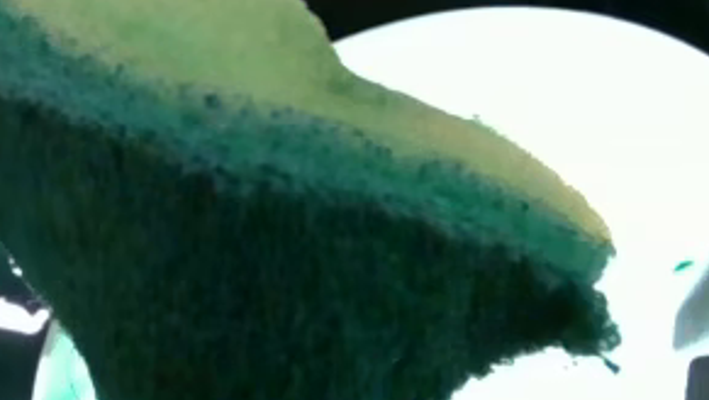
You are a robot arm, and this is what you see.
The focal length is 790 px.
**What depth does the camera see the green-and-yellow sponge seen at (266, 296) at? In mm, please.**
The camera is 68 mm from the green-and-yellow sponge seen at (266, 296).

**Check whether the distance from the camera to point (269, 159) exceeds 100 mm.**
No.

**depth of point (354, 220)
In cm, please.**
Around 6.8 cm.

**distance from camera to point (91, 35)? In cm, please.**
Its depth is about 7.1 cm.

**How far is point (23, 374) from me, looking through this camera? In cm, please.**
Roughly 16.9 cm from the viewpoint.

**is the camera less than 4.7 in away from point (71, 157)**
Yes.

